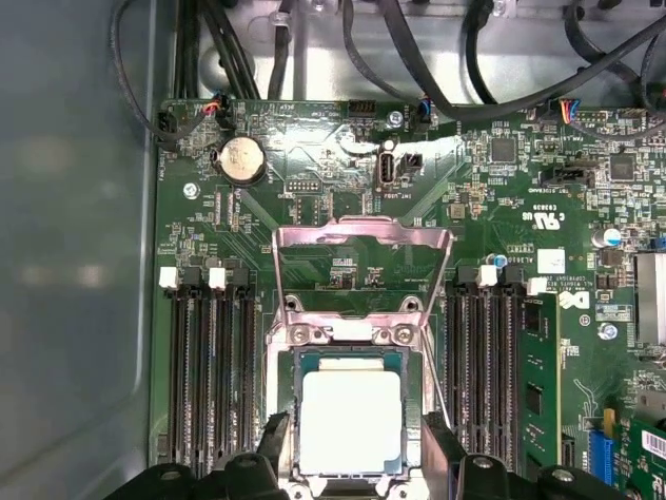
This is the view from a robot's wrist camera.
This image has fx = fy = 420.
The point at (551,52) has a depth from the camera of 21.6 centimeters.
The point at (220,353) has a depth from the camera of 18.6 centimeters.
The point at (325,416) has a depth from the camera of 18.1 centimeters.
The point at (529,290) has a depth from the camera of 17.8 centimeters.
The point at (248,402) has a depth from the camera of 18.6 centimeters.
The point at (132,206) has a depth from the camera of 17.5 centimeters.
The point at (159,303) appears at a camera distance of 18.7 centimeters.
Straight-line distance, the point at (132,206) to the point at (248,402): 9.9 centimeters.
